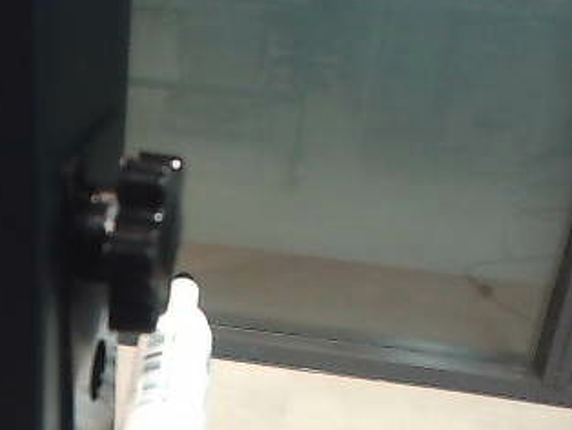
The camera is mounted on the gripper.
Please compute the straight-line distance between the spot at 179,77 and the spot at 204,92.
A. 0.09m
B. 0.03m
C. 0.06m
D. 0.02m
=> C. 0.06m
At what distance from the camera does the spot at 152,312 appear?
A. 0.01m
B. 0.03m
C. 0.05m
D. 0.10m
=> D. 0.10m
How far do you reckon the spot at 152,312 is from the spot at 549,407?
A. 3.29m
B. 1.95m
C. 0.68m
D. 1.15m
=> B. 1.95m
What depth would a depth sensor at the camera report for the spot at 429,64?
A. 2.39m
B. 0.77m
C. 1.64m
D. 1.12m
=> C. 1.64m
